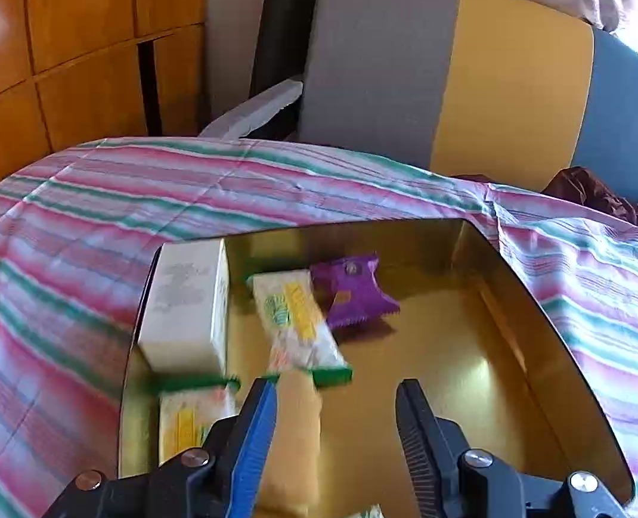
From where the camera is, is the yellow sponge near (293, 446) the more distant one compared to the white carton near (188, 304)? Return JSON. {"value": false}
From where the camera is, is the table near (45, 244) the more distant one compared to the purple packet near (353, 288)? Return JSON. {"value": true}
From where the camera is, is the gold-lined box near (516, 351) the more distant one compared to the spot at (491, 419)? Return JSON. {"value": true}
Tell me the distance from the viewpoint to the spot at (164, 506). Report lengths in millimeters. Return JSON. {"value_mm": 55}
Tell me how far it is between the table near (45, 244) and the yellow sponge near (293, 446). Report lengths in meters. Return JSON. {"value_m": 0.406}
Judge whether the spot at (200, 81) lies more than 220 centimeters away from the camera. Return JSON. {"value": false}
